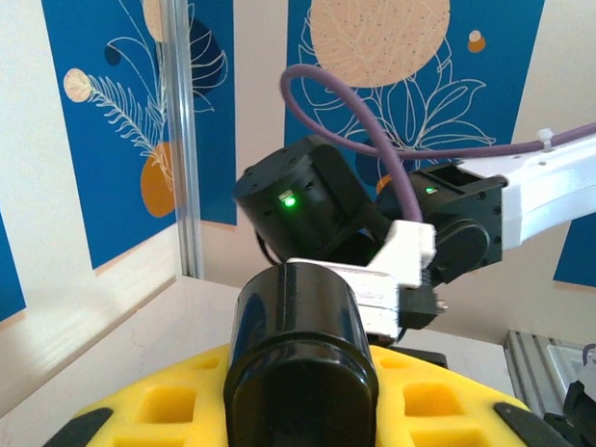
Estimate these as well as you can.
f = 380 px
Query: Figure out whether the spot at (120, 152) or the spot at (201, 197) is nearer the camera.
Result: the spot at (120, 152)
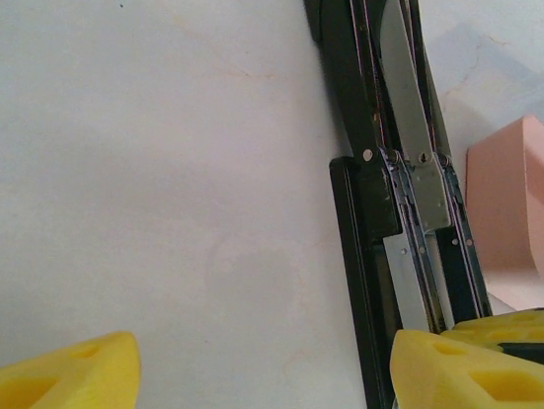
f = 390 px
Query: Figure out whether the spot at (343, 177) or the spot at (20, 365) is nearer the camera.
Result: the spot at (20, 365)
